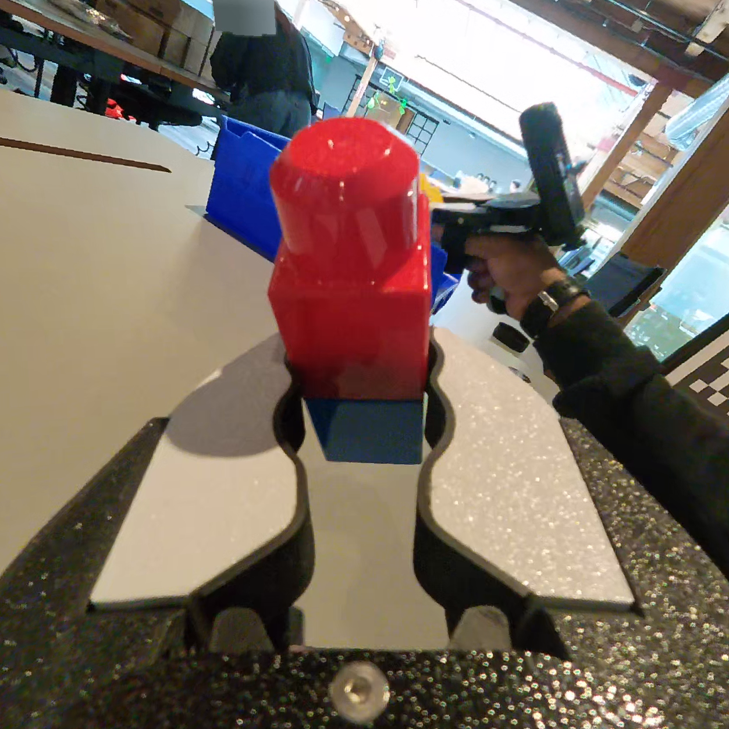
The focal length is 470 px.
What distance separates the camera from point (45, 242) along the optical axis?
31.8 cm

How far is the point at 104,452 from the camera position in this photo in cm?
20.0

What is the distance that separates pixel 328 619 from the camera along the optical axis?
184 millimetres

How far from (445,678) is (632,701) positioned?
22 mm

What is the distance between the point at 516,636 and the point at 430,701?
21 mm

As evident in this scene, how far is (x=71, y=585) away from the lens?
0.063 metres

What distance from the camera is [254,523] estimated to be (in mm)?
72

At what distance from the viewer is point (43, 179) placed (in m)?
0.403

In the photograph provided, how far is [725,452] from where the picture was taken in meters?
0.402

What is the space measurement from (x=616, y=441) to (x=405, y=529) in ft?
0.917

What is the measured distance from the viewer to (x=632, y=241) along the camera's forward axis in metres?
1.589

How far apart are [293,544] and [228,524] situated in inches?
0.43

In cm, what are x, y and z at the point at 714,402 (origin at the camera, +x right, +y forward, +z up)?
(53.6, 72.0, -6.3)

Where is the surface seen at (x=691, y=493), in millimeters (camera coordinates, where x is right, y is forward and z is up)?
(276, 394, -111)

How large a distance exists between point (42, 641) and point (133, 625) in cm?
1.0

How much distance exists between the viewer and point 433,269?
18.78 inches

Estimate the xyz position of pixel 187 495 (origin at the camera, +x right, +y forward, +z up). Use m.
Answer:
(-0.029, 0.077, -0.022)

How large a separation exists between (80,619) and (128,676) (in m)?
0.011
